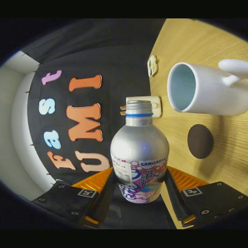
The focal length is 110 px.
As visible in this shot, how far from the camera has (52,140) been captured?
3.111 ft

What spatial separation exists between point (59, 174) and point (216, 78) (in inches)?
58.27

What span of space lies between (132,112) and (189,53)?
0.264 meters

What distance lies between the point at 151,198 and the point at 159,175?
50 mm

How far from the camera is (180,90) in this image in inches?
5.37

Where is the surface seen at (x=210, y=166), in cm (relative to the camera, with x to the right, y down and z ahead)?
(18.4, 10.5, 17.3)

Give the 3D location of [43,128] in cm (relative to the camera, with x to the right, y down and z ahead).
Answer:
(-82.4, 4.6, 93.6)

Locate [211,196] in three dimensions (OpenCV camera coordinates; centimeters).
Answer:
(6.3, 6.2, 4.6)

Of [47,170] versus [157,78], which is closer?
[157,78]

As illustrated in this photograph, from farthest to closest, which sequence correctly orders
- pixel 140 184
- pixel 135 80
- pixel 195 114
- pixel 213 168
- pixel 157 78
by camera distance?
pixel 135 80
pixel 157 78
pixel 195 114
pixel 213 168
pixel 140 184

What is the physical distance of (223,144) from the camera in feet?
0.459

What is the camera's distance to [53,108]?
89.1cm

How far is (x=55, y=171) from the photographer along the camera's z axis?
1.033 metres

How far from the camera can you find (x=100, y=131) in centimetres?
91.2

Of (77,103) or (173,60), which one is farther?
(77,103)

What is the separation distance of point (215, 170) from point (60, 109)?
42.82 inches

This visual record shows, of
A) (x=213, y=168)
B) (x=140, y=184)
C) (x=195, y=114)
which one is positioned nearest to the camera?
(x=140, y=184)

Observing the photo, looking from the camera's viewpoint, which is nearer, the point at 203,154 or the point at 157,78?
the point at 203,154

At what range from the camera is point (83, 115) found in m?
0.893

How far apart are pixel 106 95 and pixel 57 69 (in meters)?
0.619

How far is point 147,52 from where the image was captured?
0.737 m

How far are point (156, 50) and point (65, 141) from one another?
41.37 inches

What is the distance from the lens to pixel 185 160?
11.88 inches
